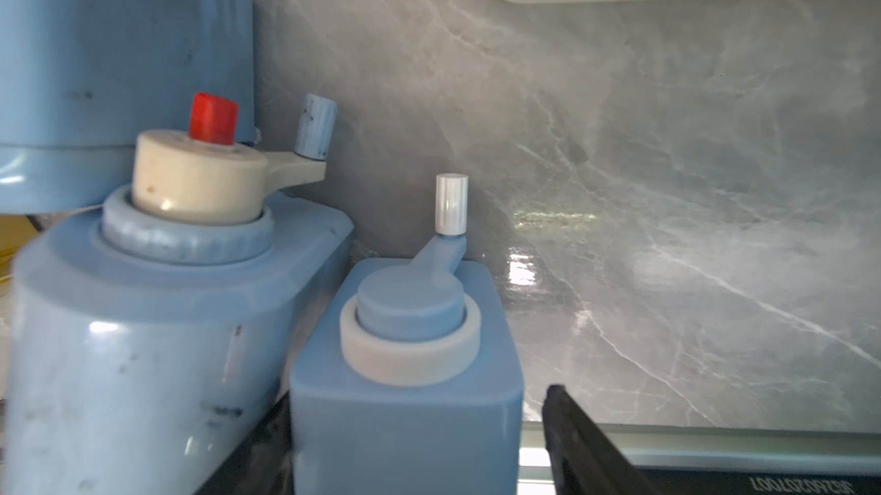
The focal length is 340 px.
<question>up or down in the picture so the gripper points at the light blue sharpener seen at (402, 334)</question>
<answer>Up.</answer>
